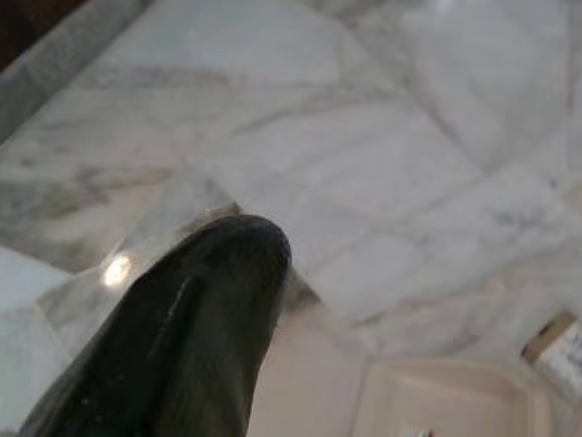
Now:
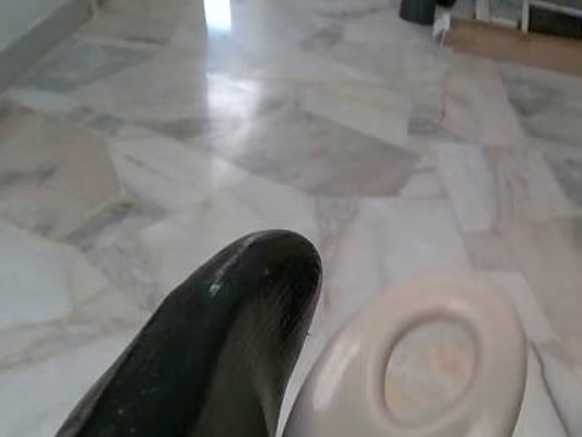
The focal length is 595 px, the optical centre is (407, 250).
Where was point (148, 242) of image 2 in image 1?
[406, 27]
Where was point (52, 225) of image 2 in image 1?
[325, 2]
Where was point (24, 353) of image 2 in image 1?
[302, 105]
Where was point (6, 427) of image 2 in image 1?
[288, 161]
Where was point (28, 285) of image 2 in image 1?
[306, 50]
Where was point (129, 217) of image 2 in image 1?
[390, 2]
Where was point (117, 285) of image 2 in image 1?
[378, 61]
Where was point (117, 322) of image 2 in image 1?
[378, 92]
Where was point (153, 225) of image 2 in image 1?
[410, 13]
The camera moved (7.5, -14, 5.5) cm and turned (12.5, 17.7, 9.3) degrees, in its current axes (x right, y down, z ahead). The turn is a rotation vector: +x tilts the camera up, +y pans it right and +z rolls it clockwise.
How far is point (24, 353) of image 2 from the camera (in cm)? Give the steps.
Match in image 1: (302, 105)
Lens distortion: small
Corrected for the turn = (302, 105) rotated by (-12.5, -17.7, -9.3) degrees = (86, 266)
Shift in y = 266 - 353 = -87 px
Pixels from centre = 266 - 250 = 16 px
Depth = (focal length * move down - pixels from centre * move ahead) / shift = (595 * (-14) - 16 * 5.5) / (-87) = (-8330 - 88) / (-87) = -8418 / (-87) = 96.8 cm
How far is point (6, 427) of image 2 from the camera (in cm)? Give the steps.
Match in image 1: (288, 161)
Lens distortion: small
Corrected for the turn = (288, 161) rotated by (-12.5, -17.7, -9.3) degrees = (75, 328)
Shift in y = 328 - 427 = -99 px
Pixels from centre = 328 - 250 = 78 px
Depth = (focal length * move down - pixels from centre * move ahead) / shift = (595 * (-14) - 78 * 5.5) / (-99) = (-8330 - 429) / (-99) = -8759 / (-99) = 88.5 cm
